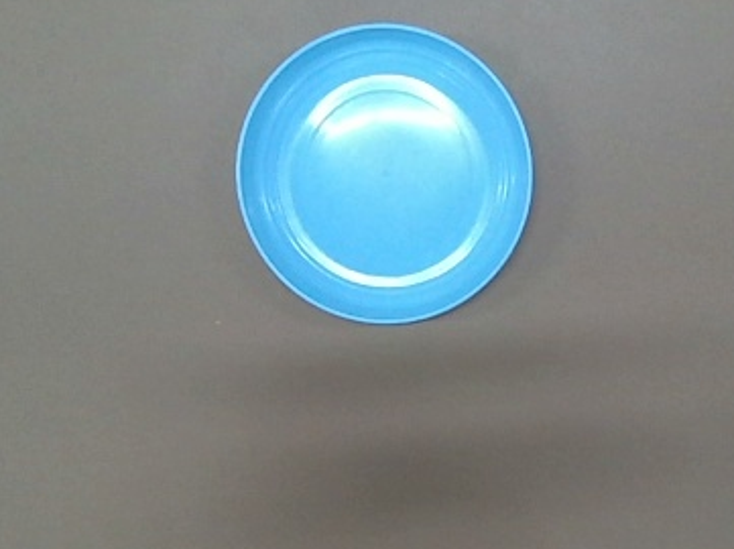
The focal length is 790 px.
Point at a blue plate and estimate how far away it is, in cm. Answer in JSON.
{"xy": [383, 159], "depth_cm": 53.9}
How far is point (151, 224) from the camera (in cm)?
55.2
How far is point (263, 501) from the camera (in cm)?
58.6
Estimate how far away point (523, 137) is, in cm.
51.8
